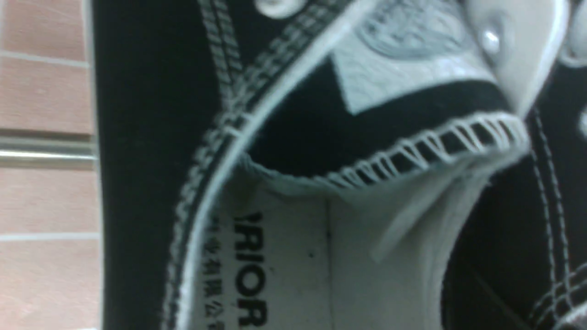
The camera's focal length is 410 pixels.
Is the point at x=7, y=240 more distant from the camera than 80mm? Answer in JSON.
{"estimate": true}
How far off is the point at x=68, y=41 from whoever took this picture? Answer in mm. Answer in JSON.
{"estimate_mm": 200}
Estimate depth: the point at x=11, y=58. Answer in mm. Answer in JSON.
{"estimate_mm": 189}
